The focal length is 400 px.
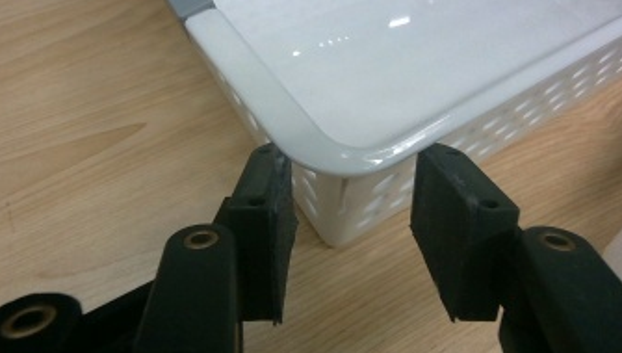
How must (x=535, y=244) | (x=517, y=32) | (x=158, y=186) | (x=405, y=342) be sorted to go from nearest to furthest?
1. (x=535, y=244)
2. (x=405, y=342)
3. (x=158, y=186)
4. (x=517, y=32)

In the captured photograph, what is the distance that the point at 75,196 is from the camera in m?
0.173

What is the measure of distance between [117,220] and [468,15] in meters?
0.214

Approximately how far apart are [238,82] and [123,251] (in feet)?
0.310

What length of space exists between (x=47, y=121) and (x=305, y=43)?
133 millimetres

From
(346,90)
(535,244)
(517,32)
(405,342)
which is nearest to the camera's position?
(535,244)

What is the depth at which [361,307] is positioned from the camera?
15.3cm

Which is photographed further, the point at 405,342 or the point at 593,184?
the point at 593,184

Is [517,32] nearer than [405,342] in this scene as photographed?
No

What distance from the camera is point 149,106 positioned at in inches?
7.69

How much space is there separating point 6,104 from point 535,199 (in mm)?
251

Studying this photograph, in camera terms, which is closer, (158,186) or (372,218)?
(372,218)

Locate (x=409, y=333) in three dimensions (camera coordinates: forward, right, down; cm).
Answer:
(14.9, 3.6, 5.7)

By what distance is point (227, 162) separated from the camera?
0.181 meters

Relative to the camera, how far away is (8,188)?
6.87 inches

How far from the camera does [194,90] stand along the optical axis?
0.200 meters

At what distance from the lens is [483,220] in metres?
0.075

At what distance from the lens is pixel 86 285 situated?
0.156m

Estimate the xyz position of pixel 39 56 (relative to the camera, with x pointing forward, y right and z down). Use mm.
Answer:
(210, -142, -63)

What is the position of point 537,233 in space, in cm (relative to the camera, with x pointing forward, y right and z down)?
(7.2, 4.1, 1.0)

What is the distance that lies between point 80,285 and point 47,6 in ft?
0.551

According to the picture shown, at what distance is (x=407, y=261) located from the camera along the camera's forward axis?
0.161m

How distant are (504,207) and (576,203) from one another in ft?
0.426
